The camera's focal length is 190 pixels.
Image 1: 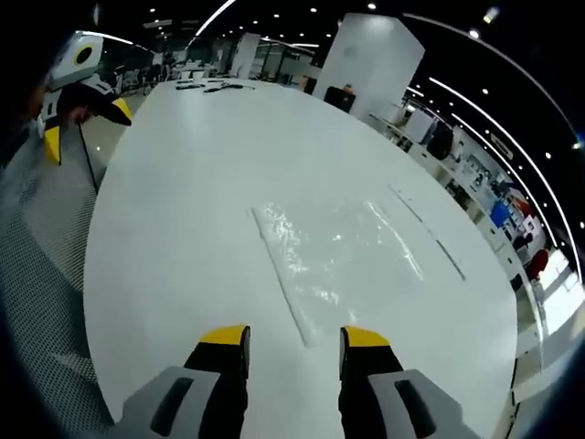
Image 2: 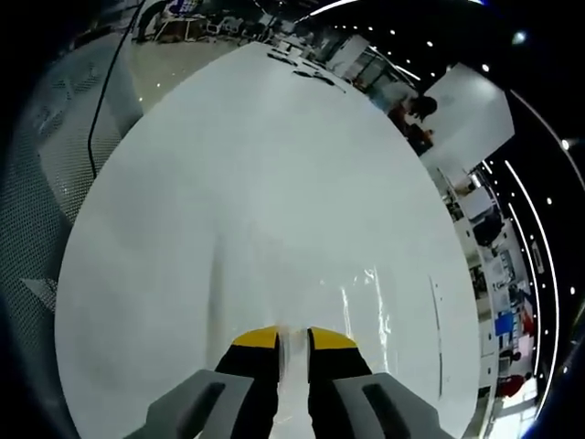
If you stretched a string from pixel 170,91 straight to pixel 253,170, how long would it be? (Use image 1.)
Roughly 85.5 cm in a straight line.
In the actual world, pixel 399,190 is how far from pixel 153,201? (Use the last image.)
Straight line: 52.0 cm.
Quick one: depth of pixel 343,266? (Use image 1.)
That's 21.8 cm.
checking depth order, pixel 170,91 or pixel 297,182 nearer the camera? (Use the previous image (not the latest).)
Pixel 297,182 sits closer.
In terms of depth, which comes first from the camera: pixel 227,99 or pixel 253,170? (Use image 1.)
Pixel 253,170 is nearer.
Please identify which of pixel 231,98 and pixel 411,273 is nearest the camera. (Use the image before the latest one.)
Pixel 411,273 is in front.
